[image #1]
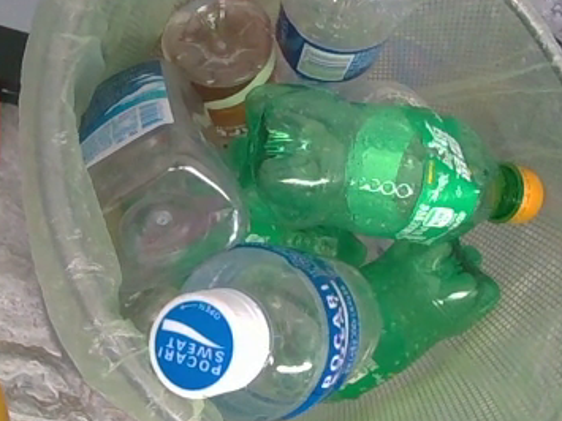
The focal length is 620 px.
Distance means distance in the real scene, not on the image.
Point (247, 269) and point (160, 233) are three centimetres apart.
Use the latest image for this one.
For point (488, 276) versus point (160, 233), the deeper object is point (488, 276).
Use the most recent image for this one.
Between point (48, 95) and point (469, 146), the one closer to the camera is point (48, 95).
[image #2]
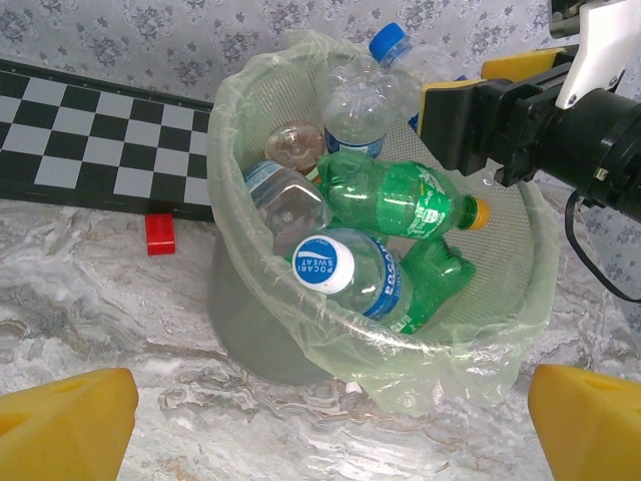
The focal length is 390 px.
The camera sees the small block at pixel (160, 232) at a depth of forty-eight centimetres.
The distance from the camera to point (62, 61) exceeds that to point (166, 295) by eleven centimetres.
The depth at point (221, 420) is forty-two centimetres.
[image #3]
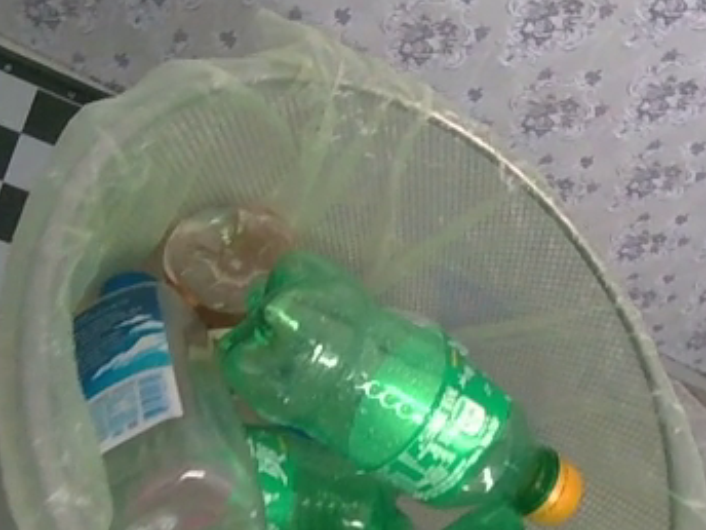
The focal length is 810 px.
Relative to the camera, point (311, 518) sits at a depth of thirty-four centimetres.
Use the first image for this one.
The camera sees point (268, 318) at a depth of twenty centimetres.
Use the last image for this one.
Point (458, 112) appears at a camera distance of thirty-five centimetres.
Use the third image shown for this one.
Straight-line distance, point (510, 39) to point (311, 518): thirty-eight centimetres.
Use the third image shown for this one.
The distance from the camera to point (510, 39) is fifty-eight centimetres.
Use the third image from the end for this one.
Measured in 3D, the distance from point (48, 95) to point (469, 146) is nineteen centimetres.
